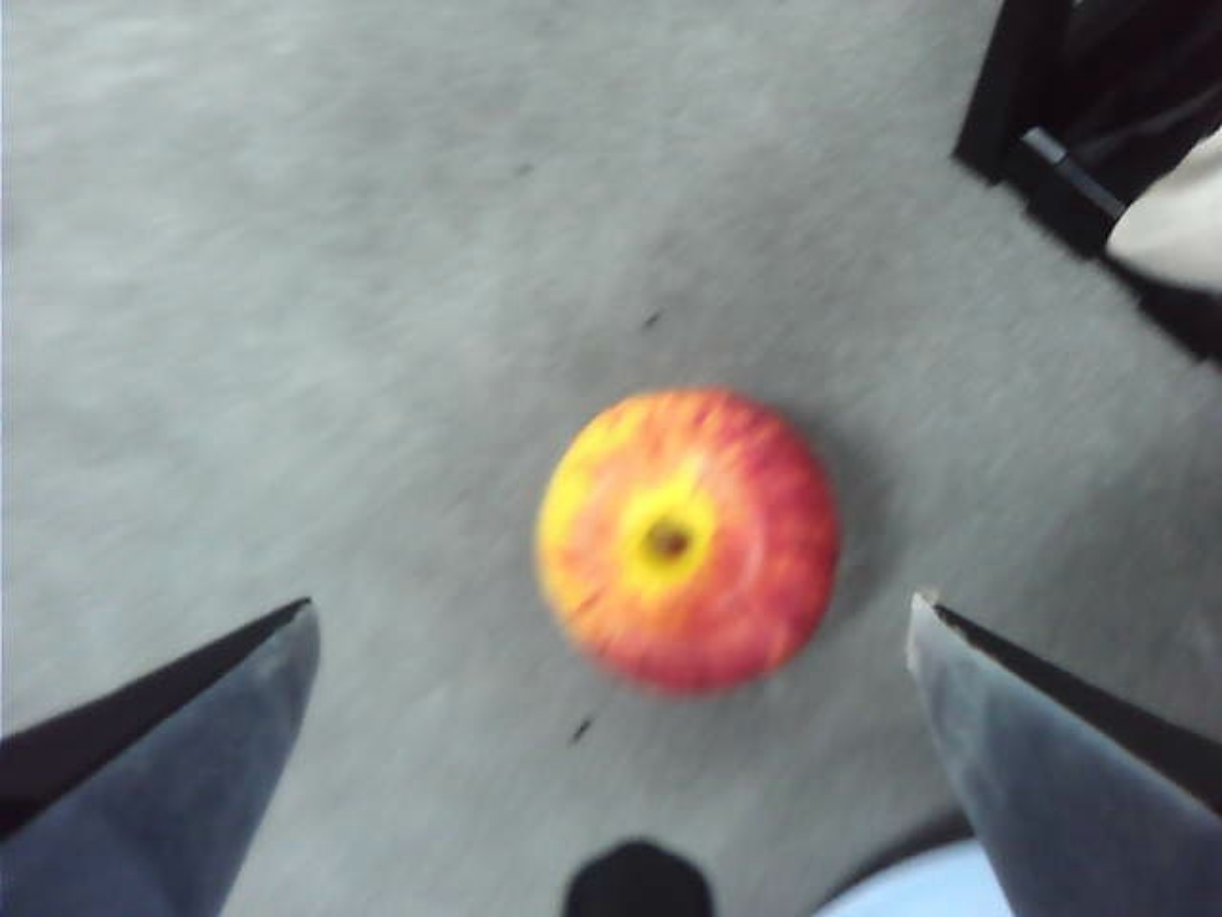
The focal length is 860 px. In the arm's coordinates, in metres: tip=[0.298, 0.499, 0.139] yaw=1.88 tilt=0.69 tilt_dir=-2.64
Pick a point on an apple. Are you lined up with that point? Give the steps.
Apple: at (690, 533)
Going straight down, the gripper lands at: (664, 653)
Gap right in the picture ≈ 0.007 m
Gap up in the picture ≈ 0.025 m
Picture right, in the arm's axes = (cos(yaw), sin(yaw)) = (cos(1.88), sin(1.88)) = (-0.304, 0.953)
Picture up, in the arm's axes = (-sin(yaw), cos(yaw)) = (-0.953, -0.304)
Move = gap right × picture right + gap up × picture up = 0.007 × (-0.304, 0.953) + 0.025 × (-0.953, -0.304) = (-0.026, -0.001) m
Target = tip + move = (0.298, 0.499) + (-0.026, -0.001) = (0.272, 0.498) m
Length of the move = √((-0.026)² + (-0.001)²) = 0.026 m
Lined up (within 0.02 m)? 0.026 ≥ 0.02, so no
